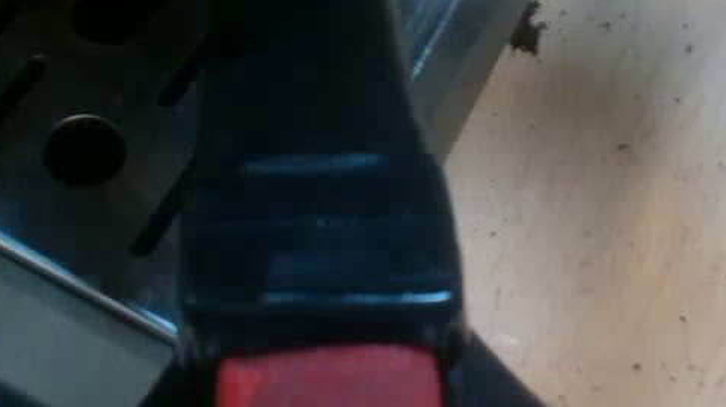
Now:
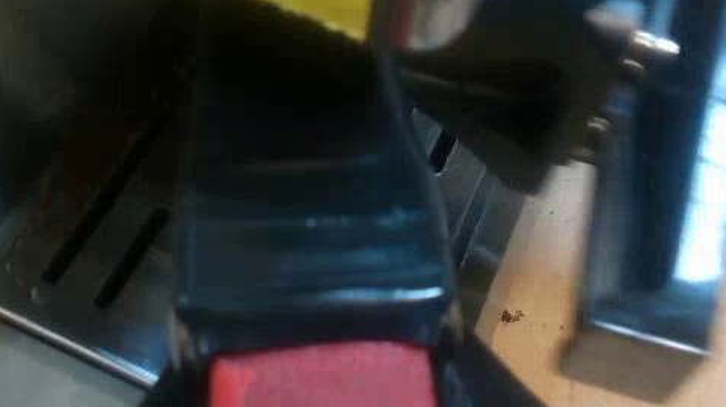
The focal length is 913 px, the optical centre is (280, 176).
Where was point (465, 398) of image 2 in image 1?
on the gripper
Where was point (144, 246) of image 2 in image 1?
[13, 99]
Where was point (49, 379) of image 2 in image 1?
out of view
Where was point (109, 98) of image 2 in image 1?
out of view
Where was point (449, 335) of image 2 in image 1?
on the gripper
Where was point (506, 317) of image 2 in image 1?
hidden
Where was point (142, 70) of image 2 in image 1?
out of view
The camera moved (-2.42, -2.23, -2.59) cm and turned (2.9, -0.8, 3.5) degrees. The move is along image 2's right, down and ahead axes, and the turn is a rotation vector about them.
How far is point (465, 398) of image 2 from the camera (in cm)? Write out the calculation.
Same point in image 1: it moves with the camera, so can't triangulate
Depth ≈ 9.2 cm
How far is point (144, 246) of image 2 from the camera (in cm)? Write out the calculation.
Same point in image 1: (13, 99)
Lens distortion: small
Without the rotation = (13, 99) rotated by (-2.9, 0.8, -3.5) degrees = (25, 161)
Shift in x = 25 - 144 = -119 px
Pixels from centre = 25 - 280 = -255 px
Depth = (focal length × move right - pixels from centre × move ahead) / shift = (913 × (-2.42) - (-255) × (-2.59)) / (-119) = (-2209.46 - 660.45) / (-119) = -2869.91 / (-119) = 24.1 cm
